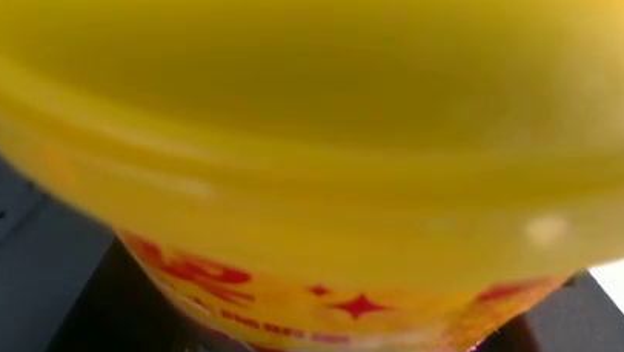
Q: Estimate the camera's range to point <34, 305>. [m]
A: 0.278 m.
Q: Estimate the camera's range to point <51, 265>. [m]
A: 0.290 m.
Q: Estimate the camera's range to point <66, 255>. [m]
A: 0.294 m.
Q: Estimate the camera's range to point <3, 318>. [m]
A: 0.273 m.
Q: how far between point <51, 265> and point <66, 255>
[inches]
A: 0.4 in.
